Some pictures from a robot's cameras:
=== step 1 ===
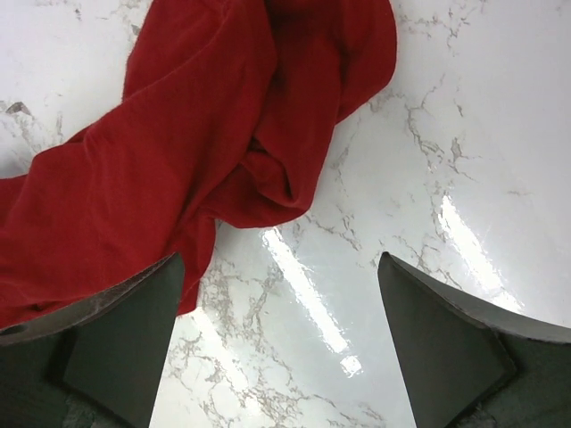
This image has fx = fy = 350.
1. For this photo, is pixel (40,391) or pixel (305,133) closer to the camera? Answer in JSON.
{"answer": "pixel (40,391)"}
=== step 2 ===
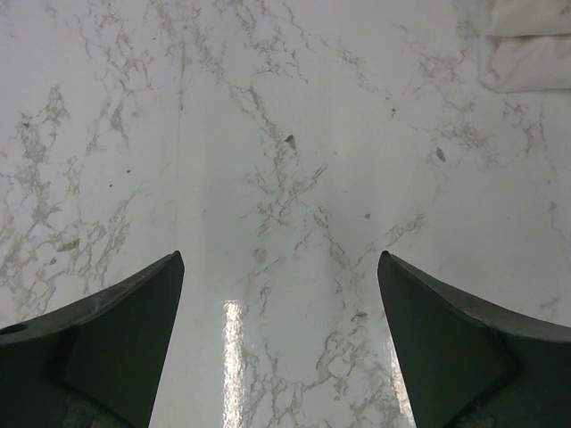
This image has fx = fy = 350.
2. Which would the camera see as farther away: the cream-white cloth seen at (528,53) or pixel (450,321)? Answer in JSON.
{"answer": "cream-white cloth seen at (528,53)"}
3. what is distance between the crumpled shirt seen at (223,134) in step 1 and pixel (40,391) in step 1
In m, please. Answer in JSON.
{"answer_m": 0.144}
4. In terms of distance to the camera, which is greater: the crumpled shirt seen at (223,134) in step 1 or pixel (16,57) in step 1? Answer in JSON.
{"answer": "pixel (16,57) in step 1"}
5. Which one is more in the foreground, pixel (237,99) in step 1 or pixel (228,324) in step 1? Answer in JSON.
{"answer": "pixel (237,99) in step 1"}
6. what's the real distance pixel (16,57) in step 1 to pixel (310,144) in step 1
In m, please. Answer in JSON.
{"answer_m": 0.265}
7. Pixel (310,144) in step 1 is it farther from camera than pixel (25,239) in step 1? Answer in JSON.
{"answer": false}
